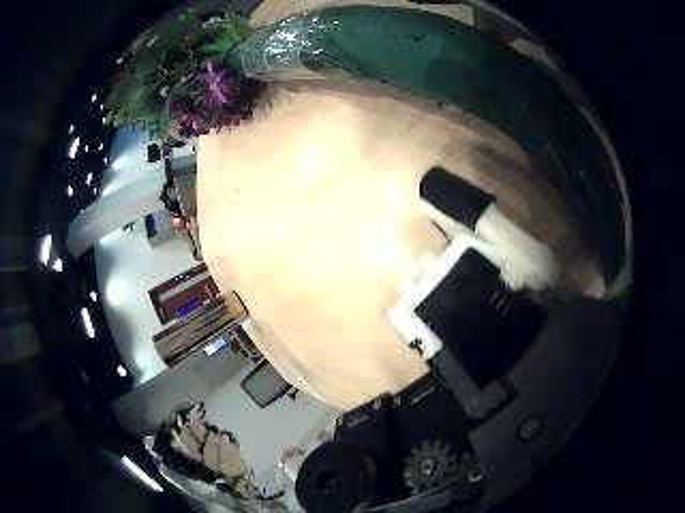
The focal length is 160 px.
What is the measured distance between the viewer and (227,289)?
1.580ft

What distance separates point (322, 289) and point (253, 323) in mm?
415

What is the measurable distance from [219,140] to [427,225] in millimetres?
300

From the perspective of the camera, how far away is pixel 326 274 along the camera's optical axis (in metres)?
0.144

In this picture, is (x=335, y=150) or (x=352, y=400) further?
(x=352, y=400)

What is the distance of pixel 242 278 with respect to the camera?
1.026ft

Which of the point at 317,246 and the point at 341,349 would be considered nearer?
the point at 317,246

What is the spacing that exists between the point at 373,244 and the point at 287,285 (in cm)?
13.4

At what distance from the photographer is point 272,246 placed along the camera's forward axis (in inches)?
7.18

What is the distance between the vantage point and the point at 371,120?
73 millimetres

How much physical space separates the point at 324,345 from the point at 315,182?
0.205 meters

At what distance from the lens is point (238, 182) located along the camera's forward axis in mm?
181

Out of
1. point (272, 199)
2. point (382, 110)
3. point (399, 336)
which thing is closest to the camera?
point (382, 110)

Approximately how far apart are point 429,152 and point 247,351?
158.9 cm

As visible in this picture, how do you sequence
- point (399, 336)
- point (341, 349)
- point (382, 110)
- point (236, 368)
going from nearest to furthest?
point (382, 110), point (399, 336), point (341, 349), point (236, 368)

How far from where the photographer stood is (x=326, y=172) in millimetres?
104

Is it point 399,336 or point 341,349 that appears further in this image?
point 341,349

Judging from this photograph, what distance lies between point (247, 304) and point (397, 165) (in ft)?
1.461

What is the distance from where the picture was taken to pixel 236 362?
1817mm

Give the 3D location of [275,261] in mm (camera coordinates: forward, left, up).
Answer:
(194, 78, -11)

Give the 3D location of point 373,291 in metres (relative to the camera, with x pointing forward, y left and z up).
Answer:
(0.120, -0.027, -0.029)

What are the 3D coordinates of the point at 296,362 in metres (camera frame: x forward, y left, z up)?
(0.341, 0.102, -0.266)

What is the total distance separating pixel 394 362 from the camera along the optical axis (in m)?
0.138
